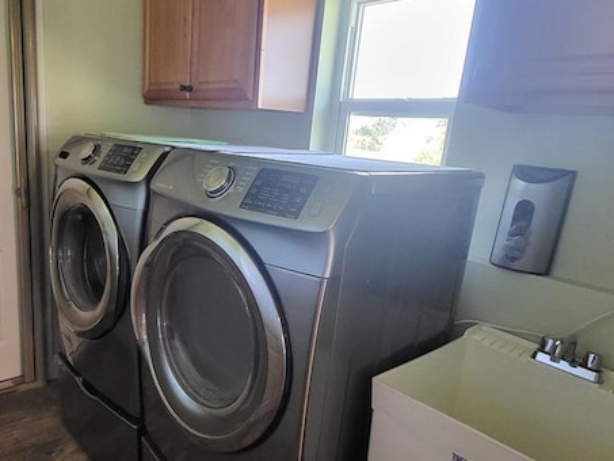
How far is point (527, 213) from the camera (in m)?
1.278
